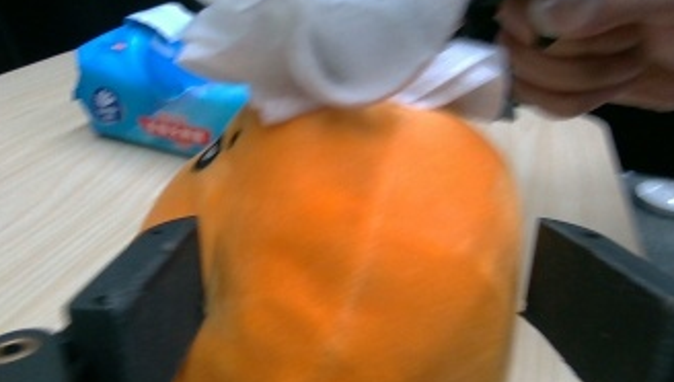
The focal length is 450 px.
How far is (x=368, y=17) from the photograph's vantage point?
89mm

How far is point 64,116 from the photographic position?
393 mm

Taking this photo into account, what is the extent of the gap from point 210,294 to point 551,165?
0.315 m

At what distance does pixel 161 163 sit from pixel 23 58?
1.328m

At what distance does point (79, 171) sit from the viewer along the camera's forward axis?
0.314 metres

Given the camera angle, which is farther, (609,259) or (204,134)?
(204,134)

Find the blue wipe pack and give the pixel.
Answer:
[151,95]

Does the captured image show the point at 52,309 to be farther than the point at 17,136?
No

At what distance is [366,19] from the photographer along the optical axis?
89mm

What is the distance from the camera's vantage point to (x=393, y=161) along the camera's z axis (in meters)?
0.094

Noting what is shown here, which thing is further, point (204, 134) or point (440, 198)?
point (204, 134)

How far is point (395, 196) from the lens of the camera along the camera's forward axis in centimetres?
8.9

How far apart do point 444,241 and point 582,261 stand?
0.024 m

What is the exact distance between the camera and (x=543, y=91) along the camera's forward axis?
7.15 inches

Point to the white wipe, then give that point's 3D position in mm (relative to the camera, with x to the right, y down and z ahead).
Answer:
(333, 29), at (-1, -32, 90)

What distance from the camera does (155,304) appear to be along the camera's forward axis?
0.213 feet

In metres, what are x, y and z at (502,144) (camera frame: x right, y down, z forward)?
(0.132, -0.037, 0.362)

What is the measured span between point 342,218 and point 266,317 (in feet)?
0.076

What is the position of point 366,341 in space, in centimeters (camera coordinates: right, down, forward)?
(0.5, 2.7, 7.8)
